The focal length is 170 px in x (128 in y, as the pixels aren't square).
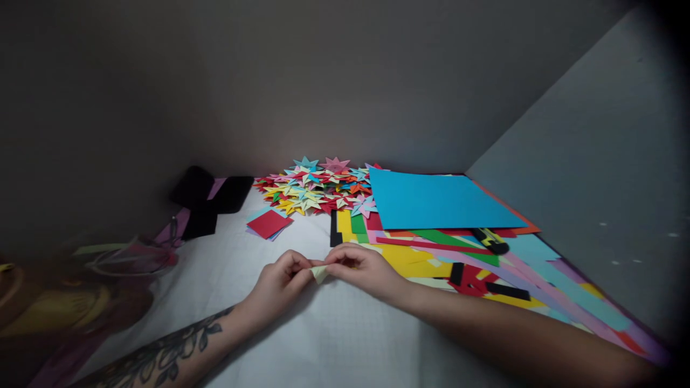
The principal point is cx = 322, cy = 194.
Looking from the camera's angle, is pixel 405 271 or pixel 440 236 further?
pixel 440 236

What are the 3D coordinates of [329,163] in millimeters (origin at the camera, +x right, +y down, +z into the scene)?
(18, -112, 466)

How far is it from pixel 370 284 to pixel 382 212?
0.19 meters

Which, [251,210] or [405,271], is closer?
[405,271]

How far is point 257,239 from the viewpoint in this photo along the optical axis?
35.0cm

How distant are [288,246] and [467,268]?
32.6 cm

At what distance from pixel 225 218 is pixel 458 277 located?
48.4 centimetres

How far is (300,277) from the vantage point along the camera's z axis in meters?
0.24

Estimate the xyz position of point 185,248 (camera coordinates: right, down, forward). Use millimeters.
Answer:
(-275, 143, 339)

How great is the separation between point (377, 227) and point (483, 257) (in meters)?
0.20

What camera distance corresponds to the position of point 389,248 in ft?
1.05

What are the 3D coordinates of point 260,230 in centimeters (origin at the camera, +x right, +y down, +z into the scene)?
(-13.4, 10.3, 36.3)

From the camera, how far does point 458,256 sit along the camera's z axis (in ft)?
1.02

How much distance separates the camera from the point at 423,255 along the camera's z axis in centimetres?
31.1

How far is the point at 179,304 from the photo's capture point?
0.26 m

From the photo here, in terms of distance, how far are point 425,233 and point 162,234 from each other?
55.2cm

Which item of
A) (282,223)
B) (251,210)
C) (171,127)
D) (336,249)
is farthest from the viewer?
(171,127)

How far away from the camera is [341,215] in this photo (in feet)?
1.28

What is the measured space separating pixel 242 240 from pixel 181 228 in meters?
0.15

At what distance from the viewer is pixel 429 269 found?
11.57 inches

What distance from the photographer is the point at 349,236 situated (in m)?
0.35

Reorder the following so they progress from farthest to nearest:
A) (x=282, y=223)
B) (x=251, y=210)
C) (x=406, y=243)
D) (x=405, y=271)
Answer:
1. (x=251, y=210)
2. (x=282, y=223)
3. (x=406, y=243)
4. (x=405, y=271)

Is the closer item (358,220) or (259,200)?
(358,220)
